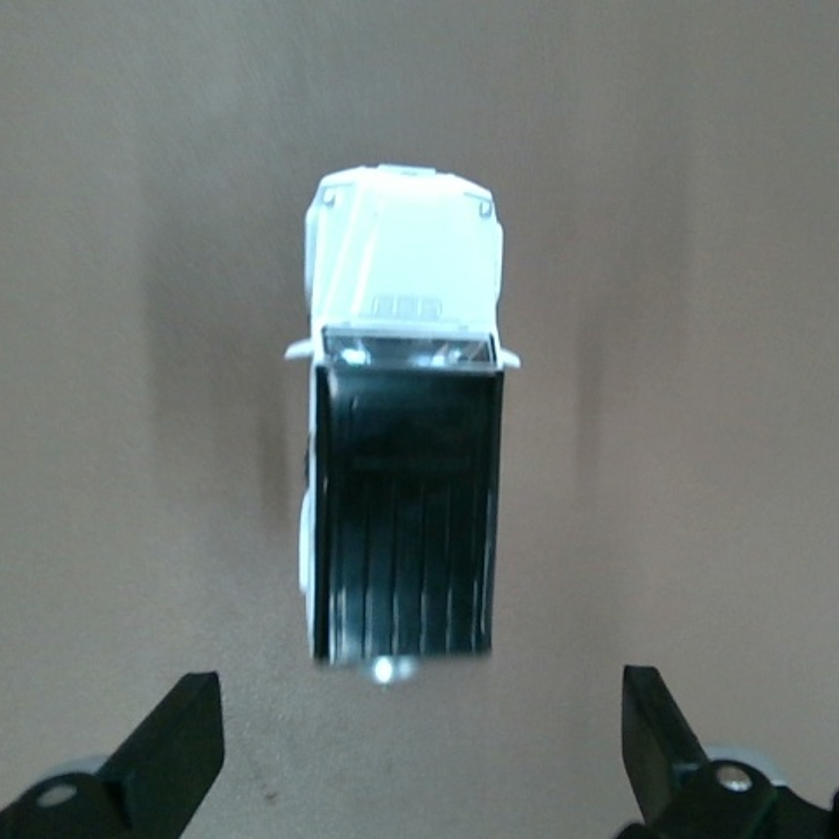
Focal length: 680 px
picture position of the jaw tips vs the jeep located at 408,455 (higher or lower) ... lower
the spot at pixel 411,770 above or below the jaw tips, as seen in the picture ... below
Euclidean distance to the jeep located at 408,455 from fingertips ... 2.4 inches
